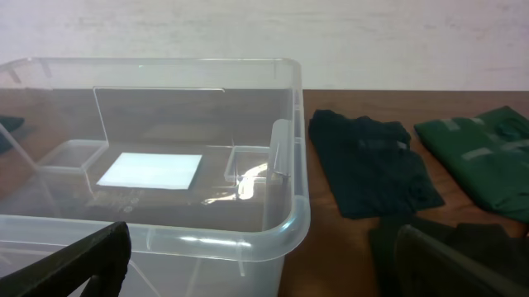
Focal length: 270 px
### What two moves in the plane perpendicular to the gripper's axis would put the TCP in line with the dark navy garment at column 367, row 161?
132 millimetres to the right, 86 millimetres down

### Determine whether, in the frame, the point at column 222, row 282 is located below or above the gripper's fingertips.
below

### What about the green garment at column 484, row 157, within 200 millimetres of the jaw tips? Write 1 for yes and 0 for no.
0

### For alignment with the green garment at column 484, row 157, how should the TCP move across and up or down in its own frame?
272 millimetres to the right, 75 millimetres down

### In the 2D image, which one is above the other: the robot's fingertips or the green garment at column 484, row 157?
the green garment at column 484, row 157

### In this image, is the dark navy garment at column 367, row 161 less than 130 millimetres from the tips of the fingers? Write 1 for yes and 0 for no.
0

